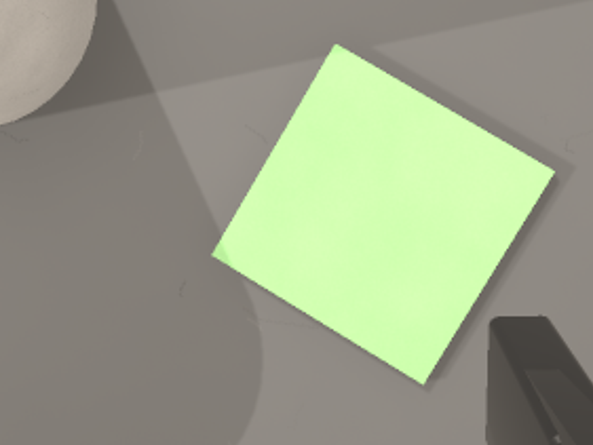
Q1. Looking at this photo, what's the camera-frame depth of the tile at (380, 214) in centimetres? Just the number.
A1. 22.3

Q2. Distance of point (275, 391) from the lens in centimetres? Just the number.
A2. 23.6

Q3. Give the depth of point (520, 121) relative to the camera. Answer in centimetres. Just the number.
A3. 21.8

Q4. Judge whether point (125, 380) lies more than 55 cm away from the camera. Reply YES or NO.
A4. NO

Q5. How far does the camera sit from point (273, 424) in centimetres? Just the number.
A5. 23.8

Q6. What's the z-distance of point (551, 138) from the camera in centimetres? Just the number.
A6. 21.8

